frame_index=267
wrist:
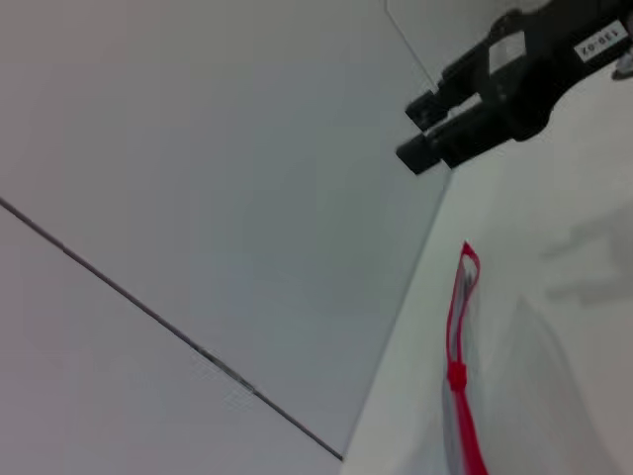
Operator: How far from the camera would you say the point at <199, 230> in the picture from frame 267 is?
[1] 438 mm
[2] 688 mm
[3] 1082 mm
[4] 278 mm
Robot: 1
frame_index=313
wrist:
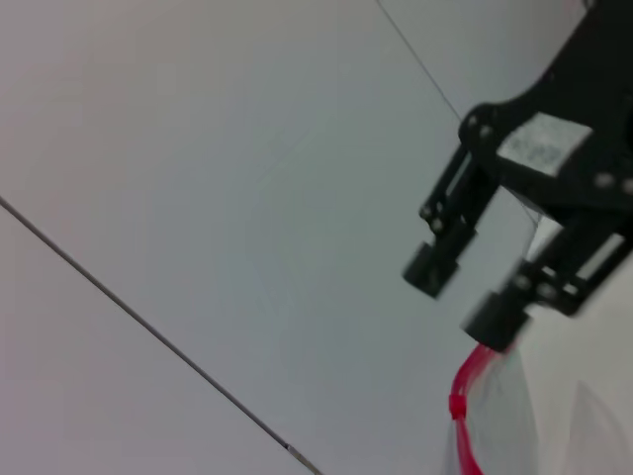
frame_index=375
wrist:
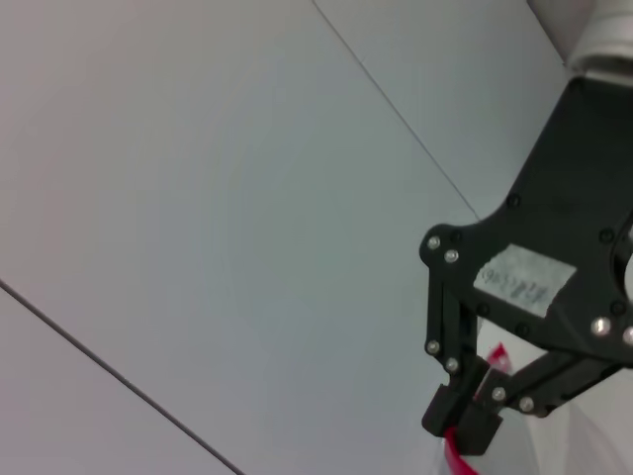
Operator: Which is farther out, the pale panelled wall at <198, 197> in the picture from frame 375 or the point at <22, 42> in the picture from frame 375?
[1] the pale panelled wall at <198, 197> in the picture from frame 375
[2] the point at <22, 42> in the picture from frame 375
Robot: 1
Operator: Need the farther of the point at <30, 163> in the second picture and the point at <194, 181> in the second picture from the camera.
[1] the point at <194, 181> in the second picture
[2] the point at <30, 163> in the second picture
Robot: 1
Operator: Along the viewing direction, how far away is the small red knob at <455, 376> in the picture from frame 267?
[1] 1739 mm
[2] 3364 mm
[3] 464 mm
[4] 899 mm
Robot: 3
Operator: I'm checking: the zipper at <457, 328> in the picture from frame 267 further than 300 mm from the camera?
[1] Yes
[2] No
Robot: 1
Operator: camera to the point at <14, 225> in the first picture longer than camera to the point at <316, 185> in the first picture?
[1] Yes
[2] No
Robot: 2
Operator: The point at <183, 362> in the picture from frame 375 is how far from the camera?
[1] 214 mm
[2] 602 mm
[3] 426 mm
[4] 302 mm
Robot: 3
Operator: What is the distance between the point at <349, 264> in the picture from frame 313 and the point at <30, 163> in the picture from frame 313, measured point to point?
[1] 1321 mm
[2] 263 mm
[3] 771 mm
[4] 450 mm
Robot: 2
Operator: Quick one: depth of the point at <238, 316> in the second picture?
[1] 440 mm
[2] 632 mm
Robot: 1
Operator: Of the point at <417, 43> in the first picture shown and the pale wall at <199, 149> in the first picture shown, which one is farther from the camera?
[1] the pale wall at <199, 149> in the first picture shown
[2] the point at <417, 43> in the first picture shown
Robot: 2
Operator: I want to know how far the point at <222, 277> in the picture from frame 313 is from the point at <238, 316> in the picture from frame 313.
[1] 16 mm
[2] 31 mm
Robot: 2
